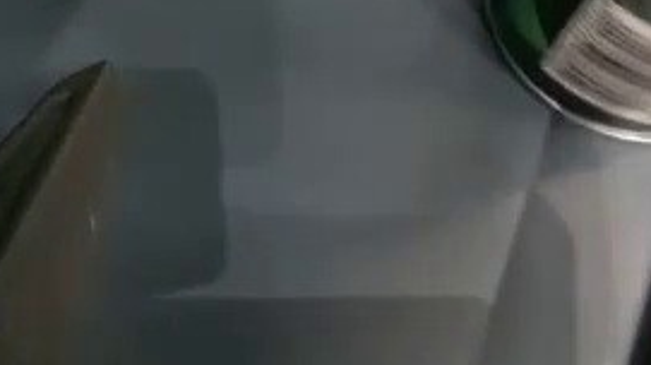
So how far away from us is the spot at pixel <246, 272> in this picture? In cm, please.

Roughly 14.5 cm.

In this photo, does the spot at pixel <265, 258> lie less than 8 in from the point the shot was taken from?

Yes

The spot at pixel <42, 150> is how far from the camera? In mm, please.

Approximately 102 mm.

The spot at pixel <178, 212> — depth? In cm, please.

Close to 14.8 cm.

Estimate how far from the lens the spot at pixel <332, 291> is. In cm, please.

I'd estimate 14.4 cm.

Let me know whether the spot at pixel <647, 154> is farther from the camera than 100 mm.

Yes

